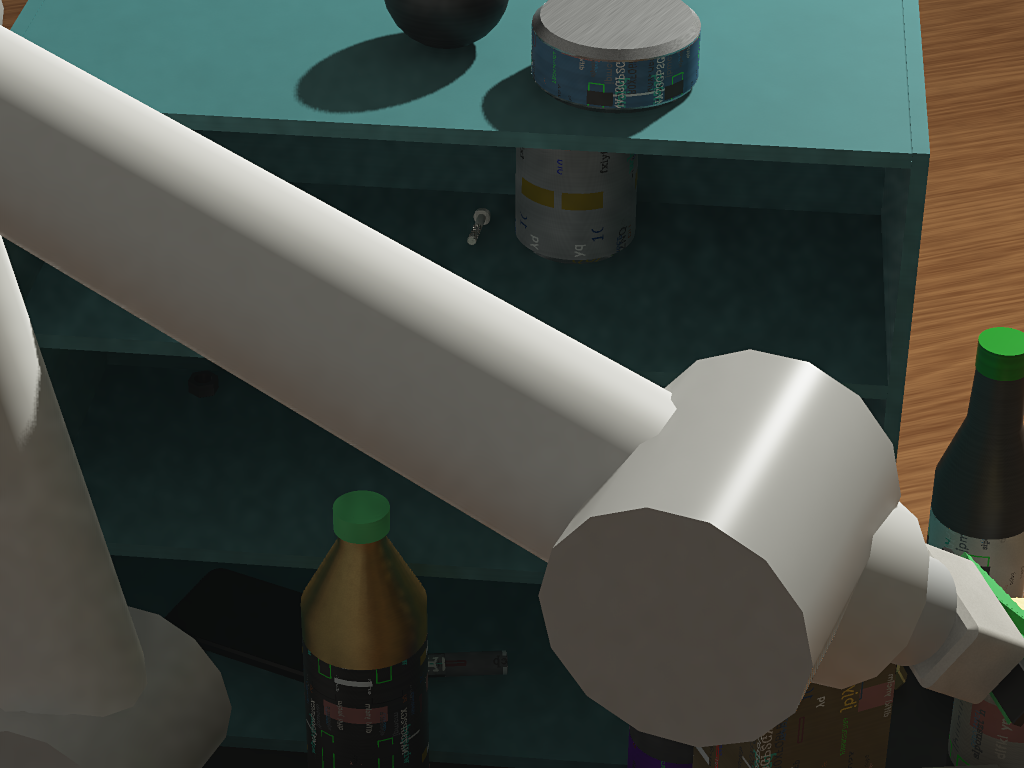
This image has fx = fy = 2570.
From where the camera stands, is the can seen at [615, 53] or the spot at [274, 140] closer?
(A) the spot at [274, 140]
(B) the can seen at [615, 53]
B
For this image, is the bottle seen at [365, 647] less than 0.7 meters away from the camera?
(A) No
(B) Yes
A
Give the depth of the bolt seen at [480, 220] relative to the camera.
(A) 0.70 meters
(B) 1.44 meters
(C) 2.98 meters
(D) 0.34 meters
B
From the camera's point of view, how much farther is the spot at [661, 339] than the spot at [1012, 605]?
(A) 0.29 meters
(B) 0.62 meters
A
